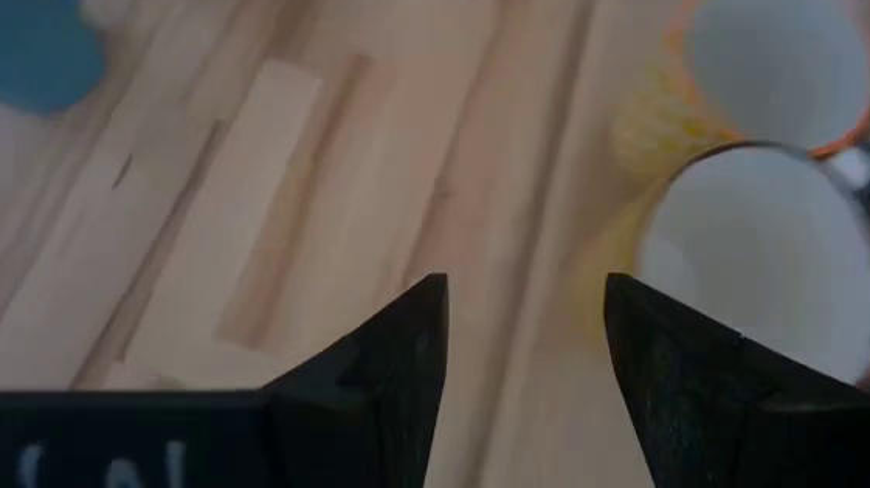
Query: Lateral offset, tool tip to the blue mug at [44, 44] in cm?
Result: left 25.1 cm
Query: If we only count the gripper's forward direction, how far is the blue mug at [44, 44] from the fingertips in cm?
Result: ~18.8 cm
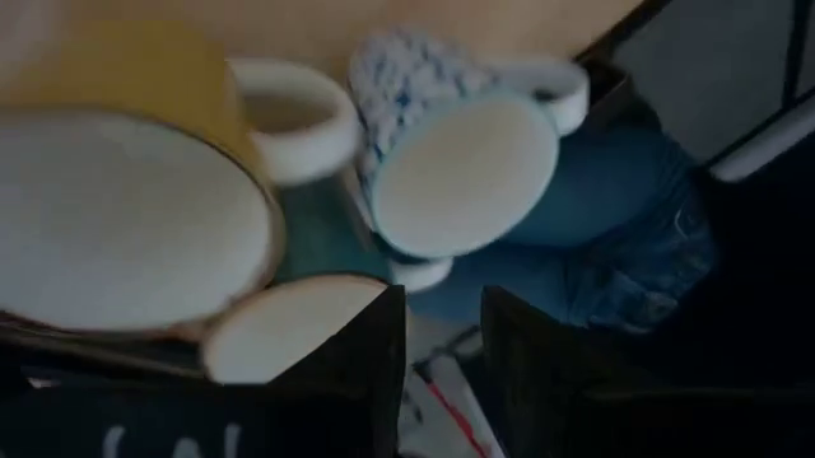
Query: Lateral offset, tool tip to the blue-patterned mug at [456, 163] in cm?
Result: right 0.8 cm
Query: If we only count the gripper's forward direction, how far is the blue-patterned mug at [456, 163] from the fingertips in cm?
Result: ~7.2 cm
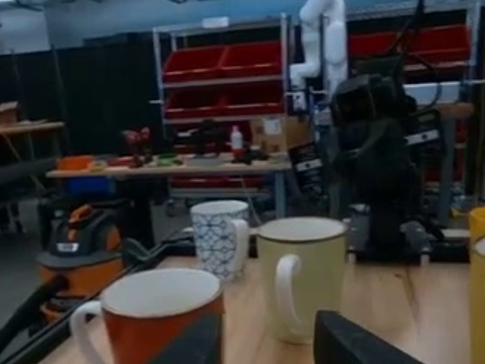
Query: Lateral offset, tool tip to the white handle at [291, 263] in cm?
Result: right 4.3 cm
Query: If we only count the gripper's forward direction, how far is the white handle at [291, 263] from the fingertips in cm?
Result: ~32.8 cm
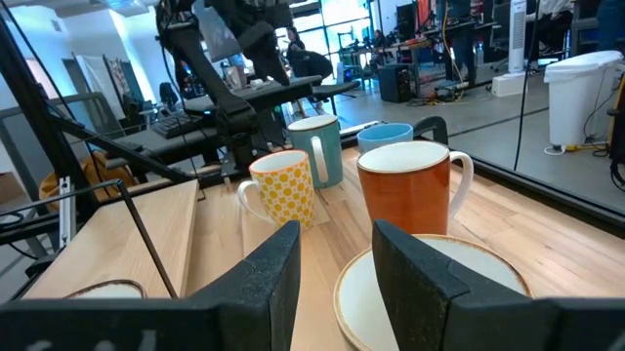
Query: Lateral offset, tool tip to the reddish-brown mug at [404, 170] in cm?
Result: right 7.6 cm
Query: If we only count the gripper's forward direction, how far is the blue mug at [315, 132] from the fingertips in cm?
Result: ~44.4 cm
